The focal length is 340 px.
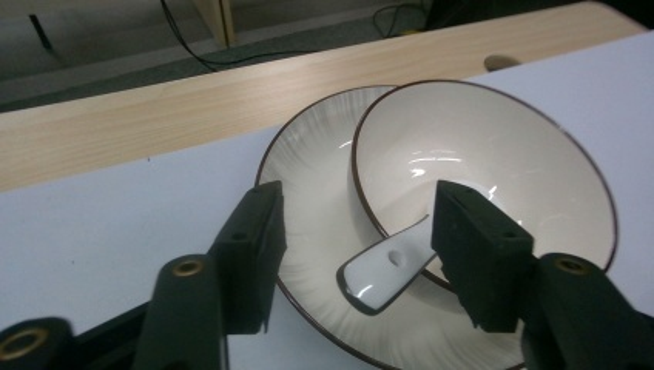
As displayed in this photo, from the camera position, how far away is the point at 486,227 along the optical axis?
7.1 centimetres

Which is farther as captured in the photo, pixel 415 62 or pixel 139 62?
pixel 139 62

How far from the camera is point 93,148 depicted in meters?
0.248

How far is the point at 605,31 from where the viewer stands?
42.0cm

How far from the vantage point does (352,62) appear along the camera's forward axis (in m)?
0.334

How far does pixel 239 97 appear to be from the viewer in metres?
0.292

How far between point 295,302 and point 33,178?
0.704ft

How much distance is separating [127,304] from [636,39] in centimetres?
54.0

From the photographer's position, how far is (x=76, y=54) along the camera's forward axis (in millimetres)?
1272

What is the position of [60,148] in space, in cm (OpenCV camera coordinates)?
(-19.6, -2.6, 24.4)

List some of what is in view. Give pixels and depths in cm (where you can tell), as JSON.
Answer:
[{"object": "white spoon", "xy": [386, 267]}, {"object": "plate", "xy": [309, 162], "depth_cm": 21.4}, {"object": "bowl", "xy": [494, 145], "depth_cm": 18.2}]

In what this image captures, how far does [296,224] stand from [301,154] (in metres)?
0.046

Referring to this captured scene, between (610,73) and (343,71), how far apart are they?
26.5 centimetres

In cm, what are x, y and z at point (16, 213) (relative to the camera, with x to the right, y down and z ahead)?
(-17.4, 1.6, 18.6)

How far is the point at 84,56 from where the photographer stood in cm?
127.0

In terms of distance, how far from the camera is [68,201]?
195mm

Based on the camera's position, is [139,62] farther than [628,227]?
Yes

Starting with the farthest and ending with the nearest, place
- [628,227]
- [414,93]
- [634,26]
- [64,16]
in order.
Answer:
[64,16], [634,26], [628,227], [414,93]
